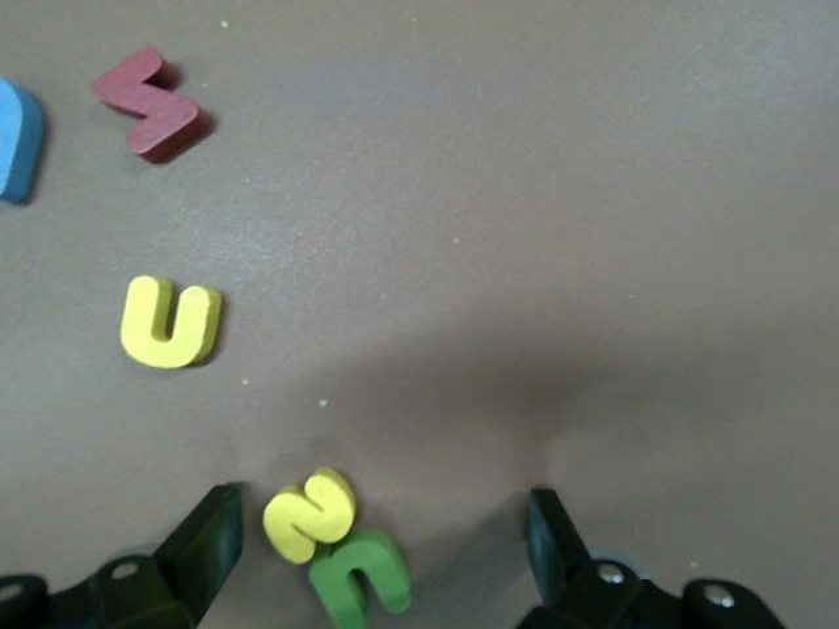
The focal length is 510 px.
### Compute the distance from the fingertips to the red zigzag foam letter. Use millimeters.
The straight-line distance between the gripper tips and the red zigzag foam letter is 143 mm.

